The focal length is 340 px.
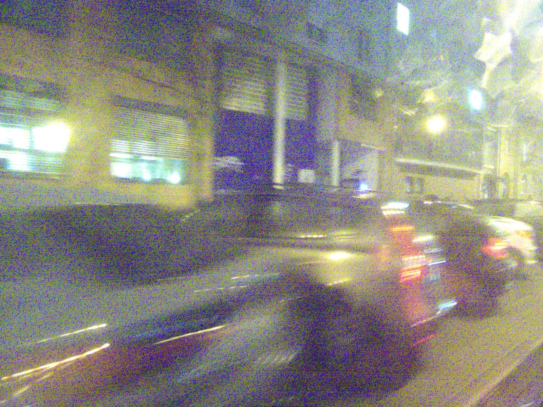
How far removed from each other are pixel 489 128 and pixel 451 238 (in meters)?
29.9

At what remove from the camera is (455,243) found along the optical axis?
4503 millimetres

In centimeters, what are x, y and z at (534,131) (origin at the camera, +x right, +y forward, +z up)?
(2677, 3291, 704)

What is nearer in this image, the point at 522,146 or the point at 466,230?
the point at 466,230

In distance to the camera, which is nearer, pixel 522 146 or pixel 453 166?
pixel 453 166

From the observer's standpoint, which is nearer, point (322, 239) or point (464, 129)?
point (322, 239)

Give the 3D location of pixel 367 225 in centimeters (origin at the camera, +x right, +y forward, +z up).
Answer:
(84, 293, -19)

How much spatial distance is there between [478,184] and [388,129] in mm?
13165

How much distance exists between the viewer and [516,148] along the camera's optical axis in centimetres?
3173

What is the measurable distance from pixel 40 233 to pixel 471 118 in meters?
27.5

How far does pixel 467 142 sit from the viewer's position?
22990 millimetres

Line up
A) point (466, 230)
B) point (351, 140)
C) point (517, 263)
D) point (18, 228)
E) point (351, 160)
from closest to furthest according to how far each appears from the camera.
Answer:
point (18, 228)
point (466, 230)
point (517, 263)
point (351, 140)
point (351, 160)

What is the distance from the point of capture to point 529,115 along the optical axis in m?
33.2

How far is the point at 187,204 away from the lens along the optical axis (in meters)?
2.43

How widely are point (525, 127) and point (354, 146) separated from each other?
24.2 m

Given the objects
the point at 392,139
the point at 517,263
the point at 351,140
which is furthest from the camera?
the point at 392,139

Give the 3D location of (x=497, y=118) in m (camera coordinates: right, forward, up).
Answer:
(20.43, 29.36, 7.41)

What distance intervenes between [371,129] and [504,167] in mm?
20178

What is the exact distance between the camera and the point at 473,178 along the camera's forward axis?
25951mm

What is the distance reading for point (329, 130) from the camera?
1684 cm

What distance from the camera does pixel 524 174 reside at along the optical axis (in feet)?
106

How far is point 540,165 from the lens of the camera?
32.5 m

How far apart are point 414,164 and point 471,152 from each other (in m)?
6.05
